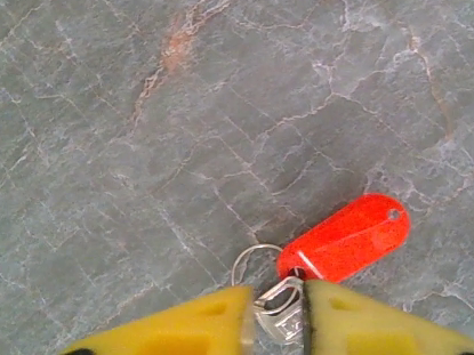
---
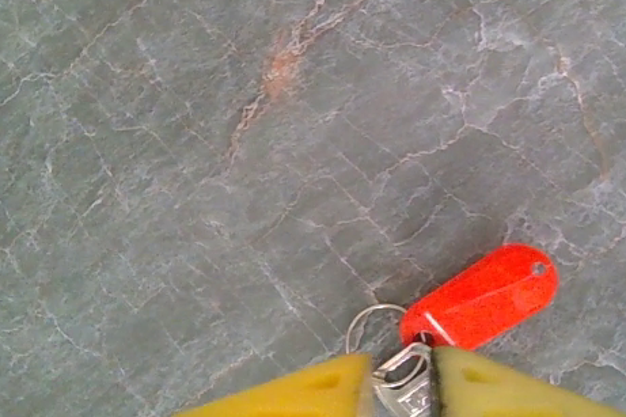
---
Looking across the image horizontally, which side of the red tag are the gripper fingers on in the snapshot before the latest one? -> Left.
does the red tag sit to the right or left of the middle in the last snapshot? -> Right.
